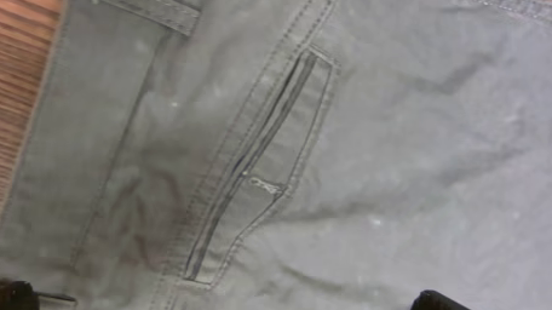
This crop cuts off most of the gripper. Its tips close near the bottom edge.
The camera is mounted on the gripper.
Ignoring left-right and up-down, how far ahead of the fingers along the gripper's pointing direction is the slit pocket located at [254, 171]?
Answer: ~12 cm
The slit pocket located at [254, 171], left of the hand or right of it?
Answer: Right
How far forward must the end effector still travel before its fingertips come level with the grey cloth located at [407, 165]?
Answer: ~13 cm
